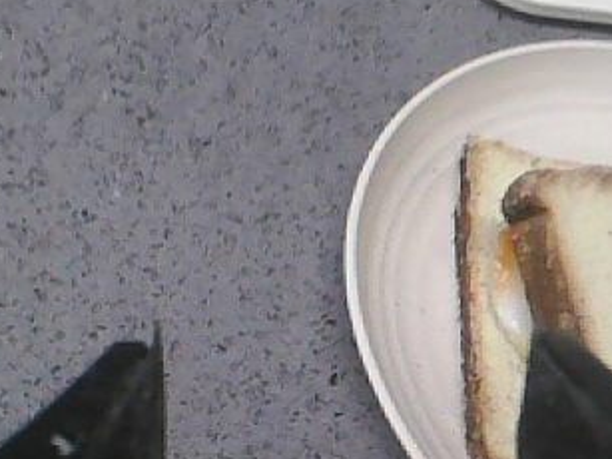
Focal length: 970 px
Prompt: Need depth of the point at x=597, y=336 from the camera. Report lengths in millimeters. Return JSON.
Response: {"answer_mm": 247}

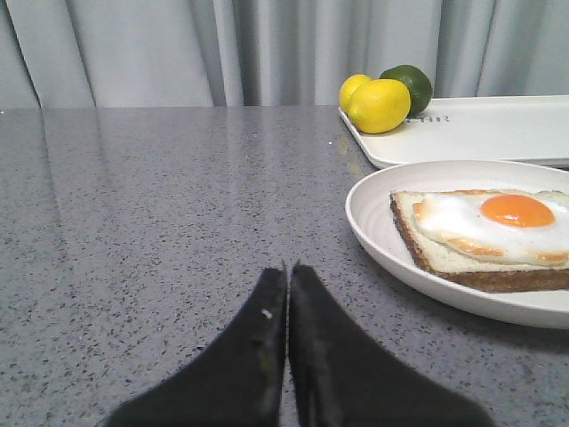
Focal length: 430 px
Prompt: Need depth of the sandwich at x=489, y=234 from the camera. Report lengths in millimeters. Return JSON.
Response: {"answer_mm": 254}

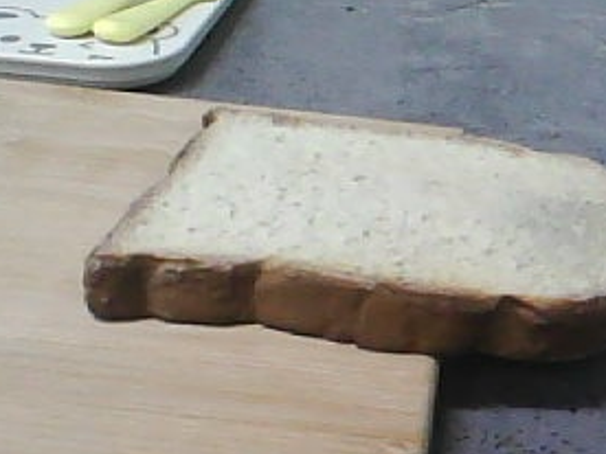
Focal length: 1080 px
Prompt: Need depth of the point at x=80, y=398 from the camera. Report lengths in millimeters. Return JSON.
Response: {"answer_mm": 243}

